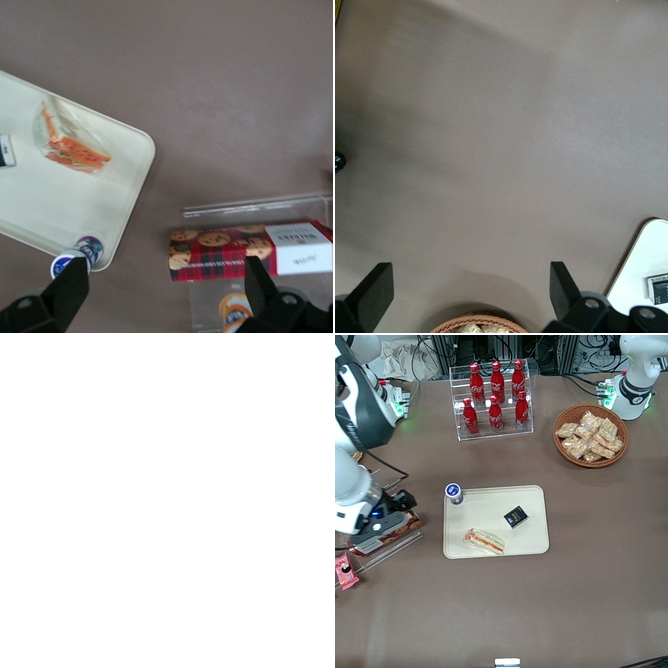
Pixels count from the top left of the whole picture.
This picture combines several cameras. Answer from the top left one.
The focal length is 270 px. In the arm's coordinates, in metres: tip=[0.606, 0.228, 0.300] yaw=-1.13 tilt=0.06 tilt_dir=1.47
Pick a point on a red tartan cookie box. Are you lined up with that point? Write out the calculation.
Red tartan cookie box: at (255, 250)
Going straight down, the gripper lands at: (190, 180)
Error right in the picture ≈ 0.089 m
Error up in the picture ≈ -0.078 m
Picture right, in the arm's axes = (cos(yaw), sin(yaw)) = (cos(-1.13), sin(-1.13)) = (0.427, -0.904)
Picture up, in the arm's axes = (-sin(yaw), cos(yaw)) = (0.904, 0.427)
Move = error right · picture right + error up · picture up = 0.089 · (0.427, -0.904) + (-0.078) · (0.904, 0.427) = (-0.033, -0.114) m
Goal = tip + move = (0.606, 0.228) + (-0.033, -0.114) = (0.573, 0.114) m
Distance to move = √((-0.033)² + (-0.114)²) = 0.119 m
Lined up (within 0.02 m)? 0.119 ≥ 0.02, so no
